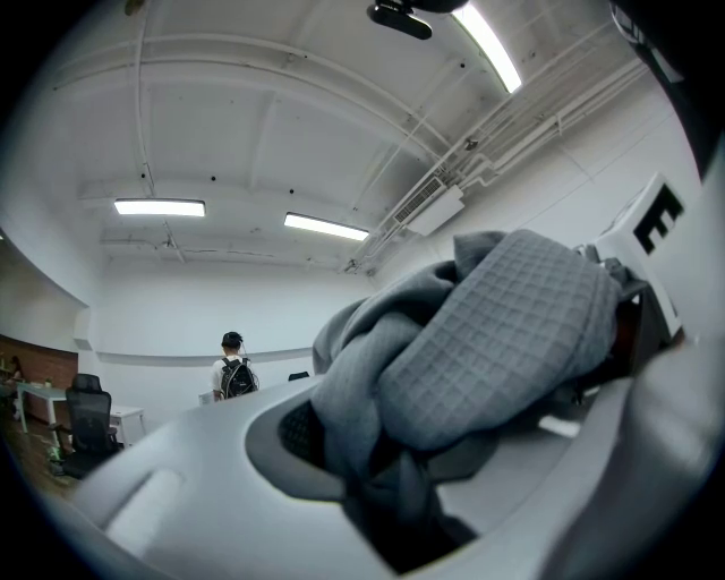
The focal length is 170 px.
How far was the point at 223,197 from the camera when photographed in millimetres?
1757

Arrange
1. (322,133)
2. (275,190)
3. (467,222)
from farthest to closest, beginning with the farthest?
(467,222), (275,190), (322,133)

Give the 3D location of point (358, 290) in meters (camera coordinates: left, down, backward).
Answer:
(0.185, 0.038, -4.016)

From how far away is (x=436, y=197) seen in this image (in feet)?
7.140

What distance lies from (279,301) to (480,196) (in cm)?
391.2

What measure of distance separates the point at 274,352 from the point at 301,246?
6.519 feet

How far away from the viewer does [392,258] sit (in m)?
3.871

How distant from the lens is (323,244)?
329.5cm

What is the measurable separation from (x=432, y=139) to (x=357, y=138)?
3.543 feet

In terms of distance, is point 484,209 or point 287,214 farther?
point 484,209

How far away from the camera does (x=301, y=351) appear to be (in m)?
2.842

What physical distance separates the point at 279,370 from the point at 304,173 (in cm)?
304.7

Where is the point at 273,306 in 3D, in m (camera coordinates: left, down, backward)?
(1.664, 0.314, -2.826)

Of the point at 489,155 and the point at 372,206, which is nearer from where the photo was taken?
the point at 489,155

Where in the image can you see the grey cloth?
(497, 330)

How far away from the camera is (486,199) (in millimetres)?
2180

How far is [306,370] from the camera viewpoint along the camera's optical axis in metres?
2.740

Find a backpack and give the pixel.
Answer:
[235,375]

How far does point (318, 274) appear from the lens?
3599 mm
